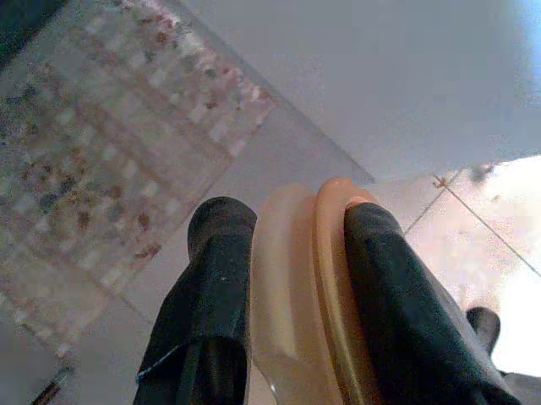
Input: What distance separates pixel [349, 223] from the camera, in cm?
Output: 7.9 cm
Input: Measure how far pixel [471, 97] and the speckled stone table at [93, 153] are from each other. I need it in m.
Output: 0.605 m
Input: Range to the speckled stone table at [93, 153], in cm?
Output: 63.0 cm
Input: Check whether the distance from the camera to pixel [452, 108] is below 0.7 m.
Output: yes
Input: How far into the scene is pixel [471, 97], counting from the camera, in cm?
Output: 29.3 cm
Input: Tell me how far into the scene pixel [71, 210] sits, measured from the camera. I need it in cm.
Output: 62.9 cm
